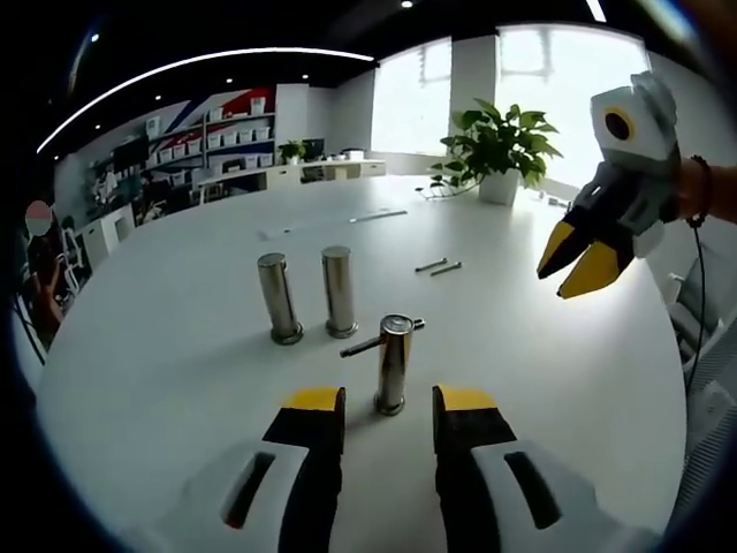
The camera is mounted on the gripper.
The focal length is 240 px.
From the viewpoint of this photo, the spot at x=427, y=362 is 16 centimetres away.
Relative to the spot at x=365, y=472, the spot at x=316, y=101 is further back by 398 centimetres.
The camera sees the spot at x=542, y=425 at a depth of 11 centimetres.
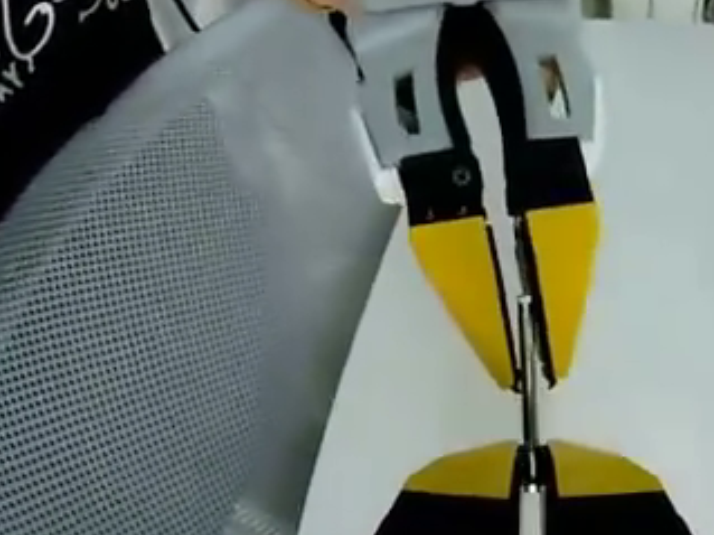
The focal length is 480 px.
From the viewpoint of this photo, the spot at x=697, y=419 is 16 centimetres away.
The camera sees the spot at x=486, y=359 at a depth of 12 centimetres.
